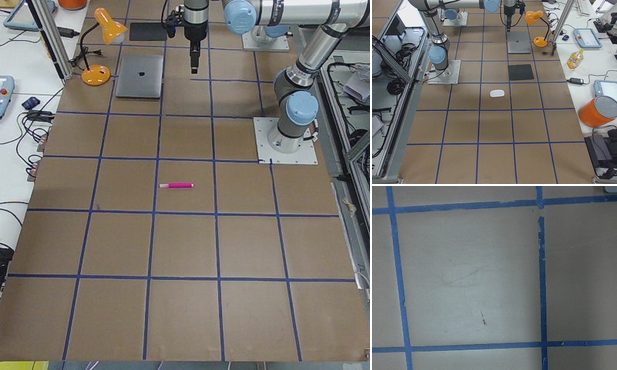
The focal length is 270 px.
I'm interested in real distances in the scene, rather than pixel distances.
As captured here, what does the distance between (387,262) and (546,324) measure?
29.0 centimetres

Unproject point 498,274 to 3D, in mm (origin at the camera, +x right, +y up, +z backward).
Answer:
(6, 6, -451)

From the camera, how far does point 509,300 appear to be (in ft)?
1.497

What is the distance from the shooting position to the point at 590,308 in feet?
1.464

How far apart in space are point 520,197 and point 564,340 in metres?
0.252

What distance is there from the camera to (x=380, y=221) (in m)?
0.454

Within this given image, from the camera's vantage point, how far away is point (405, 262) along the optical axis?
46.1cm

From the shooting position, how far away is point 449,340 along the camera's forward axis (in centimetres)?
47.5

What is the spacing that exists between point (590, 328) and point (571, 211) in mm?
198

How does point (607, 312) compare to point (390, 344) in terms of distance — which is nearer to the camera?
point (607, 312)

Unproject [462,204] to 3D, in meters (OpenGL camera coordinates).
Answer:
(-0.050, 0.118, -0.439)

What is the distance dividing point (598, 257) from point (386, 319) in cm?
37.9

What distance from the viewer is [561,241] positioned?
43.4 centimetres

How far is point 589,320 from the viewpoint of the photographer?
0.449 meters

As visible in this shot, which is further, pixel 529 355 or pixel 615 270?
pixel 529 355

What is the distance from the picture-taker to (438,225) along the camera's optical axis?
44.7 centimetres

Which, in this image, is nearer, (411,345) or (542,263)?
(542,263)

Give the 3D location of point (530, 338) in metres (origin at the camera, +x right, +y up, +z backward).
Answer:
(0.062, -0.107, -0.463)

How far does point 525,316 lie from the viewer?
1.502ft

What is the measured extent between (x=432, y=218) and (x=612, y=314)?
341mm

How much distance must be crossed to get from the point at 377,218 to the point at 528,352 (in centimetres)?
34.0
